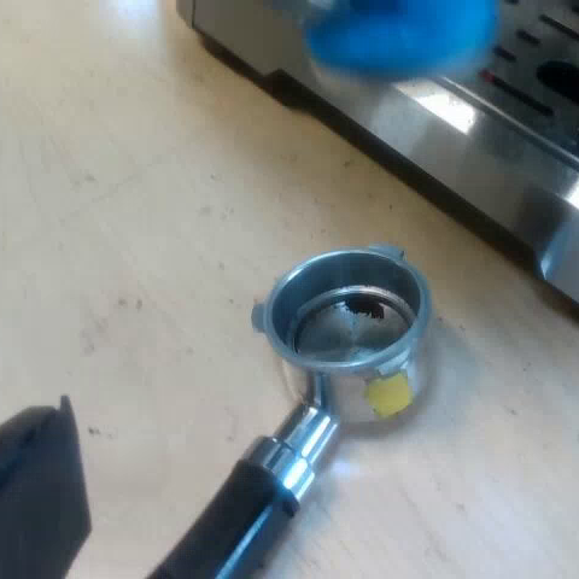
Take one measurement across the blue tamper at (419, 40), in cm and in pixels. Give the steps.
True span ≈ 4.9 cm
Edges: (305, 40), (493, 40)
Apparent span = 493 - 305 = 188 px
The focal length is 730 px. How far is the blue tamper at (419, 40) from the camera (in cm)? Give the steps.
Depth = focal length * true span / apparent span = 730 * 4.9 / 188 = 19.0 cm
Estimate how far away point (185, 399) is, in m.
0.27
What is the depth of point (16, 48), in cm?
39.4
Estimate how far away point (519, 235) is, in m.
0.29
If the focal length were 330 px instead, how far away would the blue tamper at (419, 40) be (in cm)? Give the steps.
Depth = focal length * true span / apparent span = 330 * 4.9 / 188 = 8.6 cm
